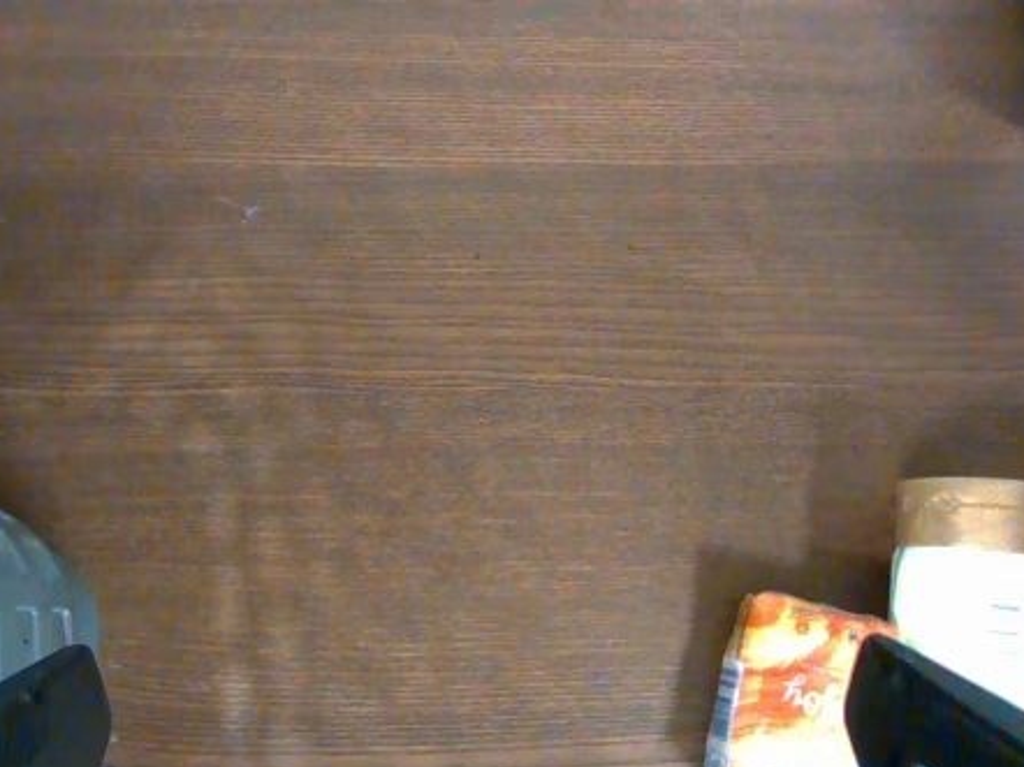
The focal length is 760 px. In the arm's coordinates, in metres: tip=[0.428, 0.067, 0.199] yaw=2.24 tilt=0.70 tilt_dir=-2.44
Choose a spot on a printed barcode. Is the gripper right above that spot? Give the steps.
Printed barcode: at (723, 710)
Spot straight below the gripper: (493, 634)
Error right in the picture ≈ 0.085 m
Error up in the picture ≈ -0.026 m
Picture right, in the arm's axes = (cos(yaw), sin(yaw)) = (cos(2.24), sin(2.24)) = (-0.620, 0.784)
Picture up, in the arm's axes = (-sin(yaw), cos(yaw)) = (-0.784, -0.620)
Move = error right × picture right + error up × picture up = 0.085 × (-0.620, 0.784) + (-0.026) × (-0.784, -0.620) = (-0.032, 0.083) m
Target = tip + move = (0.428, 0.067) + (-0.032, 0.083) = (0.396, 0.150) m
Distance to move = √((-0.032)² + 0.083²) = 0.089 m
Lined up (within 0.02 m)? 0.089 ≥ 0.02, so no
